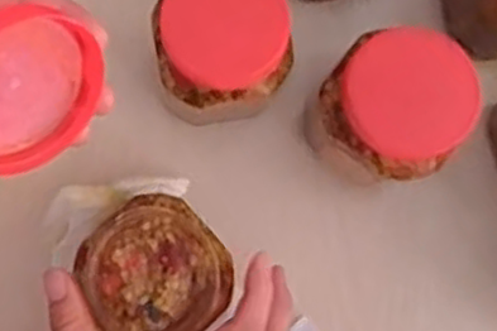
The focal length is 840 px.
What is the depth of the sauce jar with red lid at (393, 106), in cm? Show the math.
Edges: (305, 108), (483, 107)
Actual span ~ 10.6 cm
Span in pixels = sqrt((483 - 305)**2 + (108 - 107)**2) = 178 px
Depth = focal length * actual span / span in pixels = 840 * 10.6 / 178 = 50.0 cm
